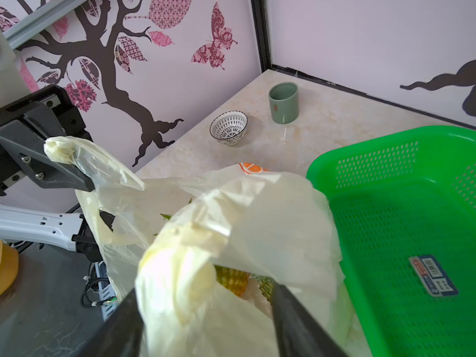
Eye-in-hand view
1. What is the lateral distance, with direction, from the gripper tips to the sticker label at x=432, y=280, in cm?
34.3 cm right
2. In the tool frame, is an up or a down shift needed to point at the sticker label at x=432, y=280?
down
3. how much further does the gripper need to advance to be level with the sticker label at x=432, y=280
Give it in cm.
about 16.1 cm
